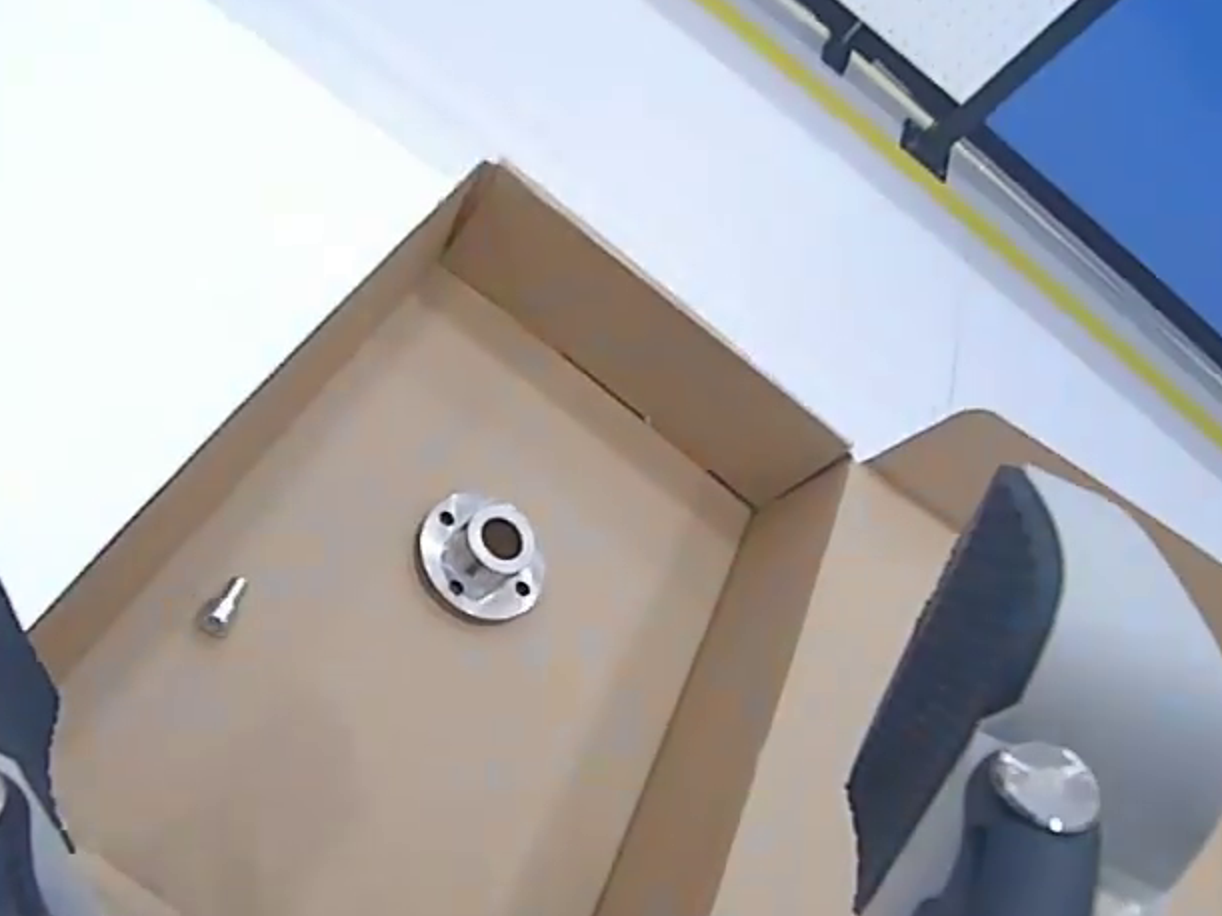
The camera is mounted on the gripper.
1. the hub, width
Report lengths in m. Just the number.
0.046
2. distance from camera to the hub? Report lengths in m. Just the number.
0.364
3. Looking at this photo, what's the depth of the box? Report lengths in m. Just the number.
0.345
